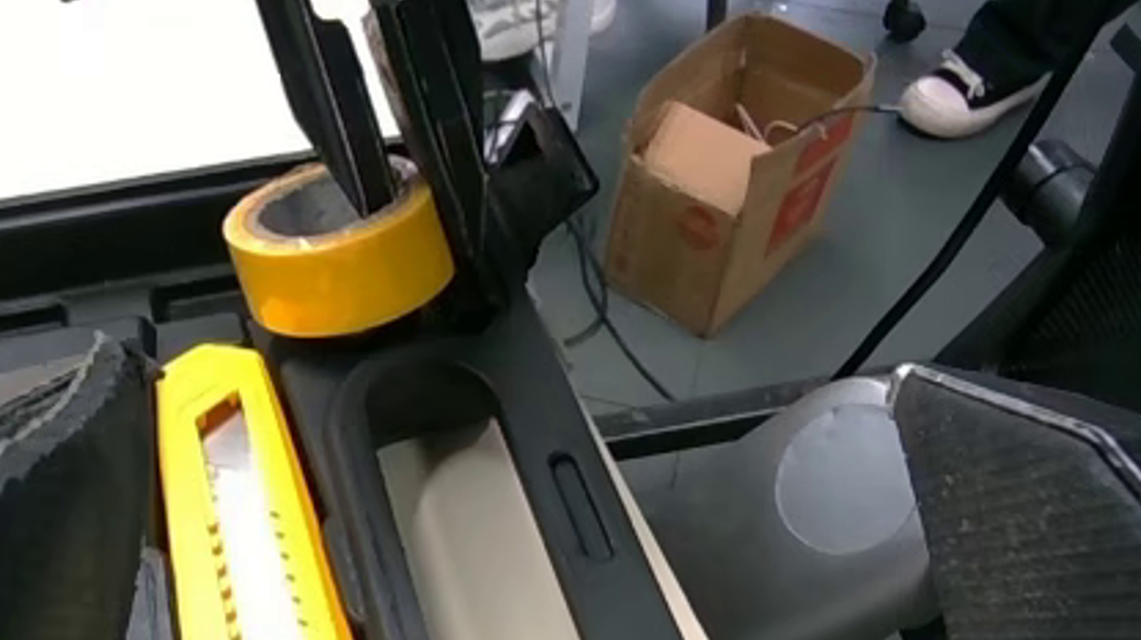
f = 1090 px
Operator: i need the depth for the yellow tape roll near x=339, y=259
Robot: Along the camera's viewing axis, the yellow tape roll near x=339, y=259 is 0.215 m out.
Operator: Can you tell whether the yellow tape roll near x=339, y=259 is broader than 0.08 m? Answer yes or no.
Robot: No
